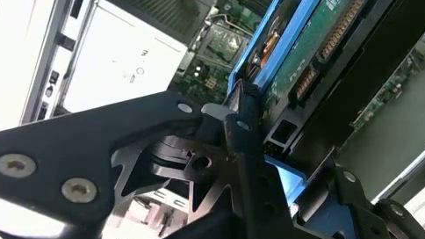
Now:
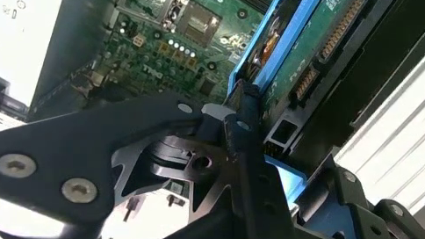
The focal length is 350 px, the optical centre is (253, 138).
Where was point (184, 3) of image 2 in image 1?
hidden
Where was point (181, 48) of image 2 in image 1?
hidden
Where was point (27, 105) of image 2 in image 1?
hidden
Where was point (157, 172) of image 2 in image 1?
on the gripper
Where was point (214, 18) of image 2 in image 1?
hidden
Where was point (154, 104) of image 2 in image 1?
on the gripper
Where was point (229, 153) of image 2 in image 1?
on the gripper
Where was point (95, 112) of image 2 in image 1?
on the gripper
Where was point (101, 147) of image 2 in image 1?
on the gripper
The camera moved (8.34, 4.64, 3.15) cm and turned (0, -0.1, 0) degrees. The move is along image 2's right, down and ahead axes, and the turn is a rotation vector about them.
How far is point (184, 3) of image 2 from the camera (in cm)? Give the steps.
Match in image 1: hidden, so can't triangulate
Depth by eye ≈ 39.7 cm
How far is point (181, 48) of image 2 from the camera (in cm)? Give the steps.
Match in image 1: hidden, so can't triangulate
Depth by eye ≈ 41.9 cm
